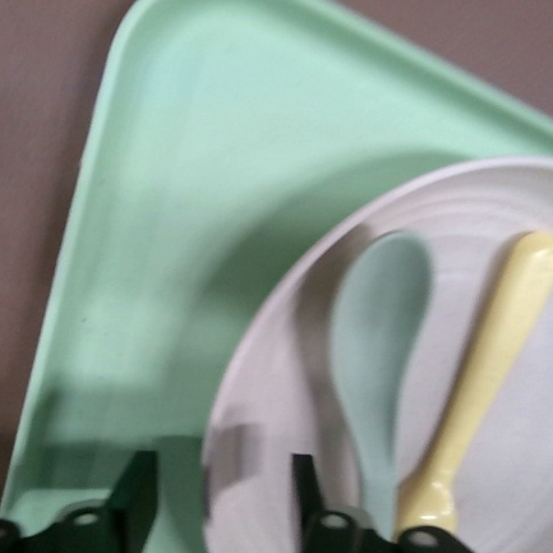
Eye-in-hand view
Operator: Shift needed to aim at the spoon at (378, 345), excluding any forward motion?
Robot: Right by 5.0 cm, up by 5.2 cm
